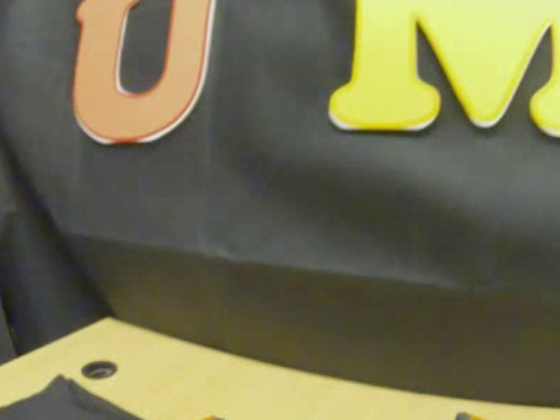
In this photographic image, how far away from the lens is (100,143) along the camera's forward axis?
0.68 m

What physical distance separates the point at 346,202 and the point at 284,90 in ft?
0.62

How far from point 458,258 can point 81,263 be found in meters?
0.61

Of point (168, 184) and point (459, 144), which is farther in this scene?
point (168, 184)

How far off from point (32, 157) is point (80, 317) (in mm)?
337

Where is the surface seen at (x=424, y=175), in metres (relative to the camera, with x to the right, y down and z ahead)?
(0.176, -0.049, 0.527)

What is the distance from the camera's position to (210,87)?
602 millimetres

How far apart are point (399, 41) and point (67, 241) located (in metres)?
0.64

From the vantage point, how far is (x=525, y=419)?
48.3 centimetres

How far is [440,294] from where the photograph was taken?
542mm

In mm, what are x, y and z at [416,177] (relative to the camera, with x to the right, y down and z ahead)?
(166, -48, 532)

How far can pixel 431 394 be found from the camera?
0.55 m

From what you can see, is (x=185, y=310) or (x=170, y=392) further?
(x=185, y=310)

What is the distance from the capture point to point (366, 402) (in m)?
0.53

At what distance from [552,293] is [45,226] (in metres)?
0.80

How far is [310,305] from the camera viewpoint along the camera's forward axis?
0.62 metres

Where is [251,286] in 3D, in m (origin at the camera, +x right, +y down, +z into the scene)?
(-0.043, 0.125, 0.643)

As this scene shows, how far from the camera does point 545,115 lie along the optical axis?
447 millimetres

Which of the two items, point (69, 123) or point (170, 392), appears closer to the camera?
point (170, 392)

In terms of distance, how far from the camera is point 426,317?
55.6cm

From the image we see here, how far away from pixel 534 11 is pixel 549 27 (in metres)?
0.03
